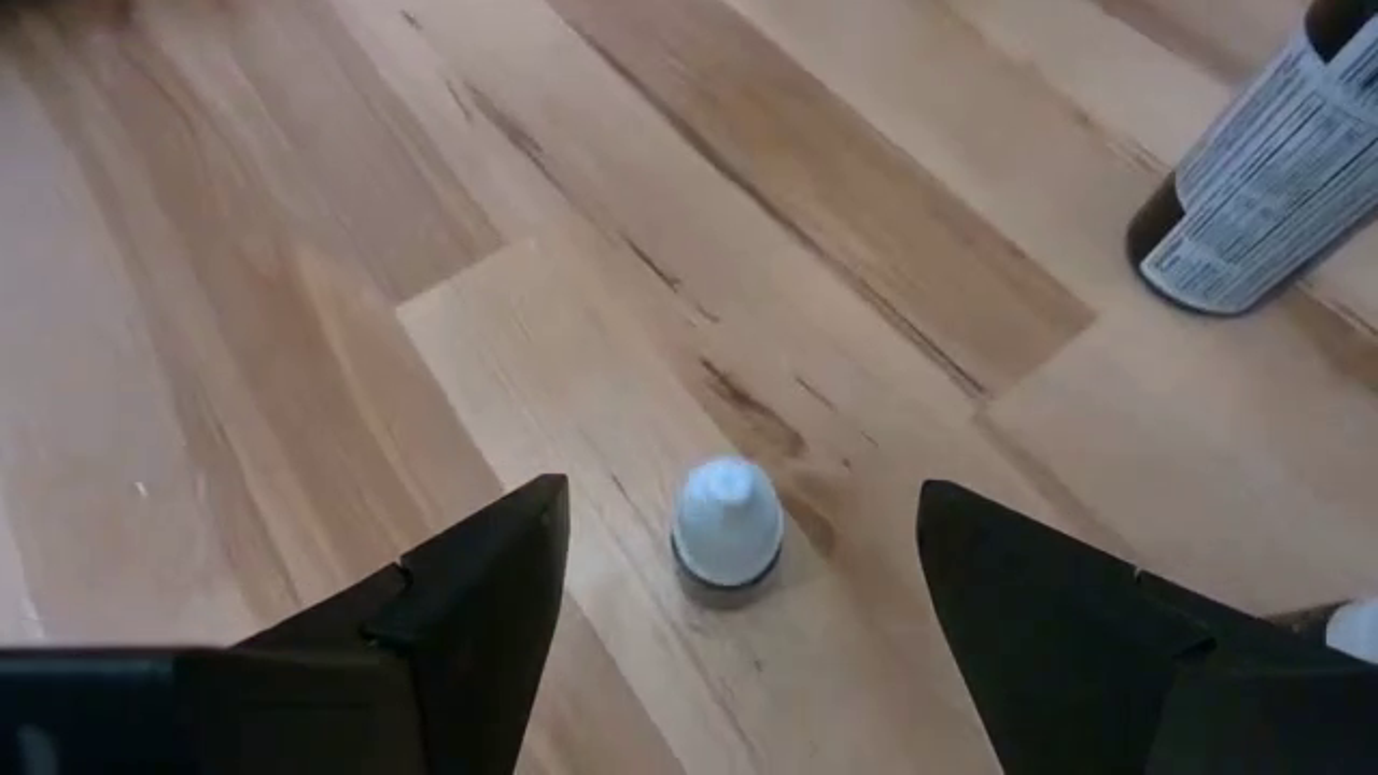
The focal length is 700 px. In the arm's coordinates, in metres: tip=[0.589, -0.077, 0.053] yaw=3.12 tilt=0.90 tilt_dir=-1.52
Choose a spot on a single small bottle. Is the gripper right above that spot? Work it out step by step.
Single small bottle: at (726, 524)
Where the gripper would land: (758, 515)
Offset right in the image ≈ -0.005 m
Offset up in the image ≈ -0.006 m
Image right, in the arm's axes = (cos(yaw), sin(yaw)) = (cos(3.12), sin(3.12)) = (-1.000, 0.022)
Image up, in the arm's axes = (-sin(yaw), cos(yaw)) = (-0.022, -1.000)
Move = offset right * image right + offset up * image up = -0.005 * (-1.000, 0.022) + (-0.006) * (-0.022, -1.000) = (0.005, 0.006) m
Goal = tip + move = (0.589, -0.077) + (0.005, 0.006) = (0.594, -0.071) m
Length of the move = sqrt(0.005^2 + 0.006^2) = 0.008 m
Lined up (within 0.02 m)? 0.008 < 0.02, so yes
